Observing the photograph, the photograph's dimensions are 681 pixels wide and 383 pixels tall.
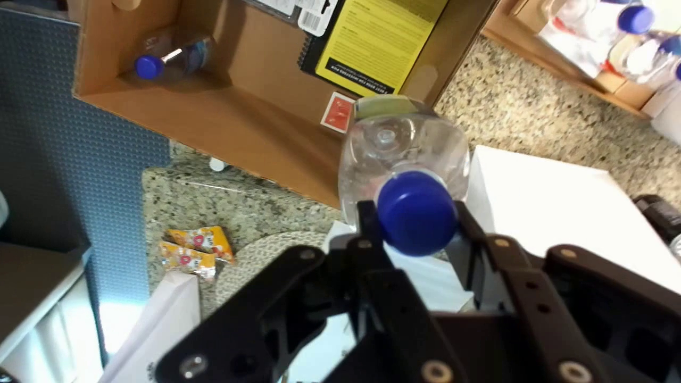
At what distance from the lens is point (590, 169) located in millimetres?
681

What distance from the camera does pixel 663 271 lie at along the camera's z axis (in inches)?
17.75

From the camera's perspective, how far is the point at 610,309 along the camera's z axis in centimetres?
10.8

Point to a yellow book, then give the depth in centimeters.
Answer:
(383, 37), 61.3 centimeters

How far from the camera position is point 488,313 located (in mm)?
99

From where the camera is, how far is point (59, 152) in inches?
69.22

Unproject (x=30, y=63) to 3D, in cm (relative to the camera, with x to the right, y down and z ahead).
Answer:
(-125.1, -51.5, 156.0)

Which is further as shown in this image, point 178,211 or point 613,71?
point 178,211

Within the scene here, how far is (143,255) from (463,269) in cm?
222.8

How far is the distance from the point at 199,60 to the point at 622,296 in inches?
25.29

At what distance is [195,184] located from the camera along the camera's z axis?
0.682m

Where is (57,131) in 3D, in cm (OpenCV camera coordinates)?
(-124.6, -26.8, 170.4)

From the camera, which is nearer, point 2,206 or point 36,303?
point 36,303

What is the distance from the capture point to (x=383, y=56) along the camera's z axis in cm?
62.6

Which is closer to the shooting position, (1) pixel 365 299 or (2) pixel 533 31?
(1) pixel 365 299

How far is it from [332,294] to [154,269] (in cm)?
78.5

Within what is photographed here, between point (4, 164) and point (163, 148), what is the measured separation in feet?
2.502

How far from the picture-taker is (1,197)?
6.221 feet
